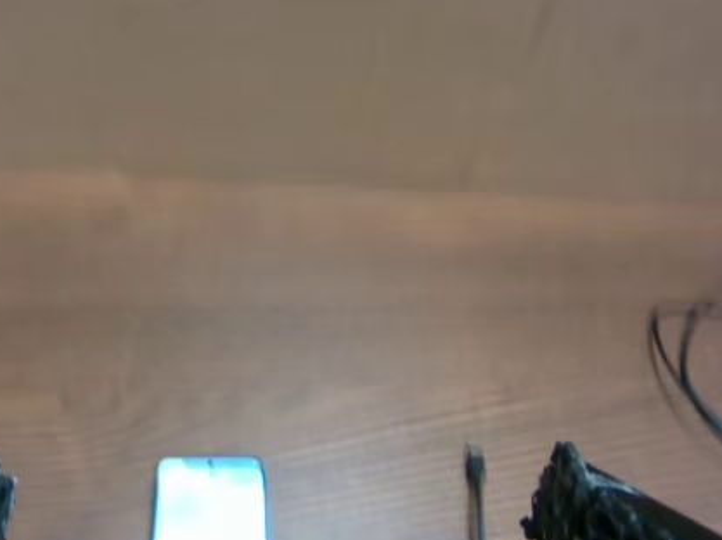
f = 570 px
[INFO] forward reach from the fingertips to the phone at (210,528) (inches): 7.4
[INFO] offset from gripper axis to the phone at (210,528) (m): left: 0.045, then down: 0.233
